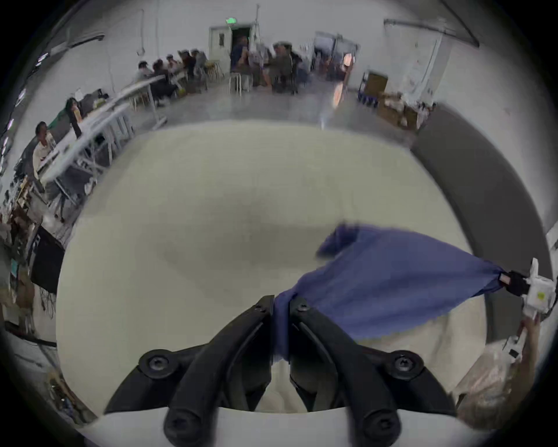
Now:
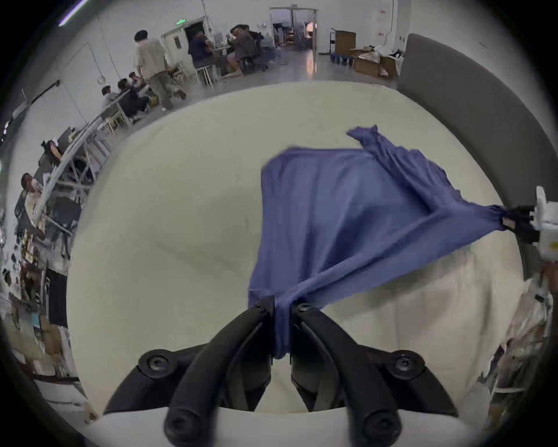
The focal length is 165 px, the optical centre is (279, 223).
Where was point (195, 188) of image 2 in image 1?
[209, 221]
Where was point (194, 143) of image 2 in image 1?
[215, 171]
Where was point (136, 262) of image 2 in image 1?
[146, 270]
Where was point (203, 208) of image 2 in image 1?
[214, 243]
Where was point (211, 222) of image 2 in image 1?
[219, 258]
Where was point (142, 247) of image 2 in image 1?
[153, 259]
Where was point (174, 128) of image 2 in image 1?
[198, 143]
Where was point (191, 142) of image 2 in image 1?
[212, 169]
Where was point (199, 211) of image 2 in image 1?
[211, 245]
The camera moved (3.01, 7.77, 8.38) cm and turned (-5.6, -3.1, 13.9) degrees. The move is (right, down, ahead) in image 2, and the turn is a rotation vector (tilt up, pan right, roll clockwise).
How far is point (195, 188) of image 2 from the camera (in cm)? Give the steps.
Match in image 1: (209, 221)
Lens distortion: too large to triangulate
Estimated depth: about 35.3 cm
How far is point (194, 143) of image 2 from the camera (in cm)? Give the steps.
Match in image 1: (215, 171)
Lens distortion: too large to triangulate
Estimated depth: about 44.7 cm
